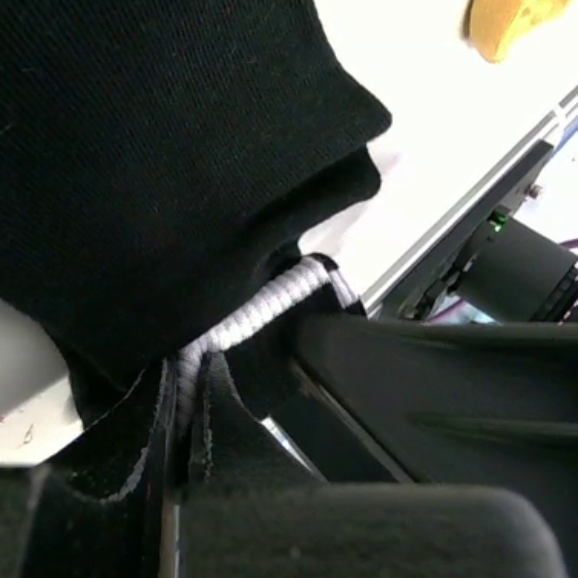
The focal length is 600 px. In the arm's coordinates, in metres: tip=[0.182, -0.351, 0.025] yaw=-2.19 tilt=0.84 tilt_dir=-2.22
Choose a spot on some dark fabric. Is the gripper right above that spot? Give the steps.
Dark fabric: pixel (86, 114)
Spot straight below the gripper: (146, 323)
Error right in the picture ≈ -0.008 m
Error up in the picture ≈ 0.070 m
Picture right, in the arm's axes = (cos(yaw), sin(yaw)) = (cos(-2.19), sin(-2.19)) = (-0.580, -0.814)
Picture up, in the arm's axes = (-sin(yaw), cos(yaw)) = (0.814, -0.580)
Move = error right · picture right + error up · picture up = -0.008 · (-0.580, -0.814) + 0.070 · (0.814, -0.580) = (0.062, -0.034) m
Goal = tip + move = (0.182, -0.351) + (0.062, -0.034) = (0.244, -0.385) m
Distance to move = √(0.062² + (-0.034)²) = 0.071 m
Lined up (within 0.02 m)? 0.071 ≥ 0.02, so no
